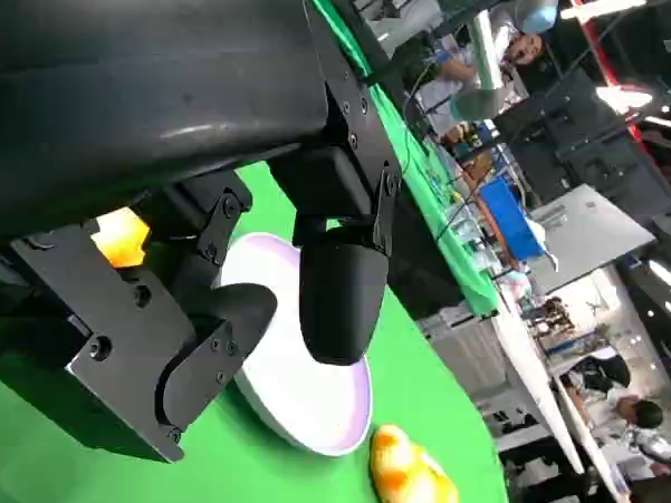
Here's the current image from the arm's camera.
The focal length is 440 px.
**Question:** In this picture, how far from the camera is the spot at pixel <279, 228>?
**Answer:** about 48.4 centimeters

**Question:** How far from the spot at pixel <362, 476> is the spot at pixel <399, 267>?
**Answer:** about 81.0 centimeters

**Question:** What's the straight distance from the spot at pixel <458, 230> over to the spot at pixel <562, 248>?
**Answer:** about 52.7 centimeters

